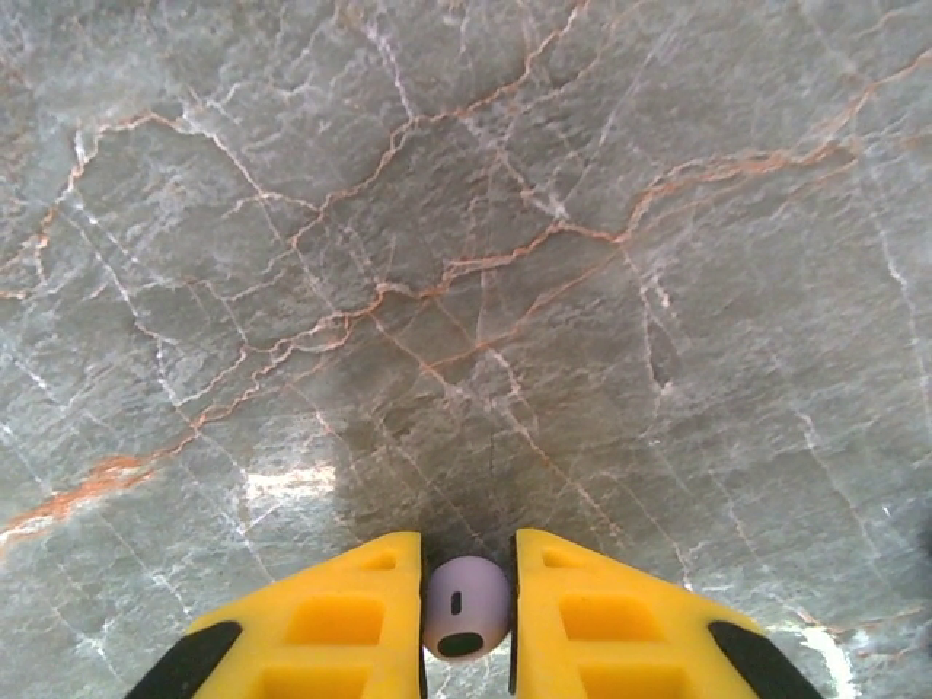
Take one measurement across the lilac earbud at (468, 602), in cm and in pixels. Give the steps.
True span ≈ 1.5 cm
Edge pixels: (465, 659), (471, 555)
Span in pixels = √((471 − 465)² + (659 − 555)²) = 104 px
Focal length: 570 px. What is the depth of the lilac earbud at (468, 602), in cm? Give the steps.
Distance from the camera = focal length × true span ÷ span in pixels = 570 × 1.5 ÷ 104 = 8.2 cm
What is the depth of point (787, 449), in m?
0.09
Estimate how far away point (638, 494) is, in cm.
8.9
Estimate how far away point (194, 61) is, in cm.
7.2
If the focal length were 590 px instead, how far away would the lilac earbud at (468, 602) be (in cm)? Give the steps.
Distance from the camera = focal length × true span ÷ span in pixels = 590 × 1.5 ÷ 104 = 8.5 cm
